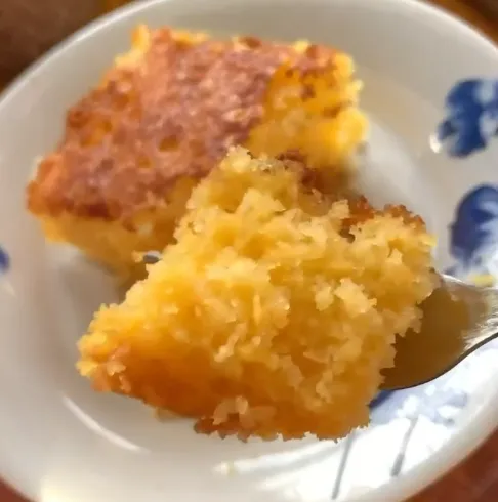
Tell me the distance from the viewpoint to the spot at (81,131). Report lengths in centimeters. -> 20.3 cm
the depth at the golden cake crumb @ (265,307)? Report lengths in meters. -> 0.158 m
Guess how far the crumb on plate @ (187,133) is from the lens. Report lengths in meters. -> 0.194 m
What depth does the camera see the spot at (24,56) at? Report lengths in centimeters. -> 23.4 cm
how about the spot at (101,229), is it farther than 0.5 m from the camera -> no
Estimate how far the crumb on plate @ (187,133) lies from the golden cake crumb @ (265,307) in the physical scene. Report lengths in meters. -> 0.047 m
